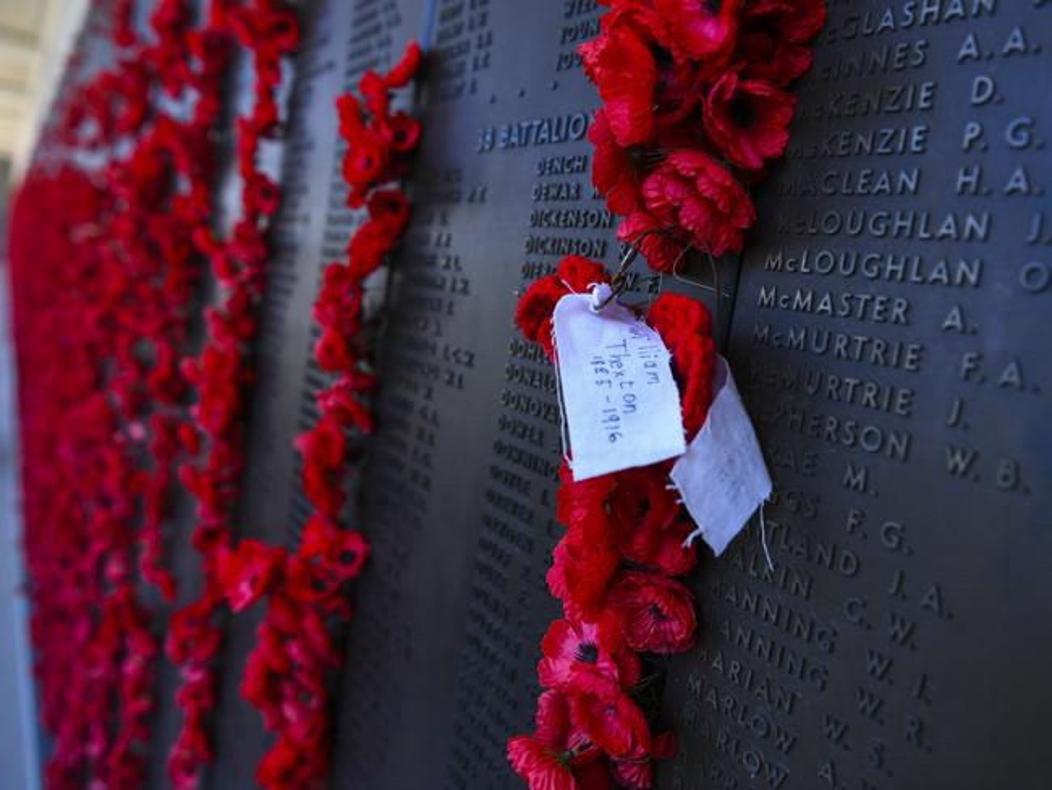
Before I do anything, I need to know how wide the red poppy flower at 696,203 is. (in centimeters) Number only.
4.7
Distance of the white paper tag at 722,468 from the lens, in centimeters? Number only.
56.1
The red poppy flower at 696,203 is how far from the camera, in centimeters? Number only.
56.8
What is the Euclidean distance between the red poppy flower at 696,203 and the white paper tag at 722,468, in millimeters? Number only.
109
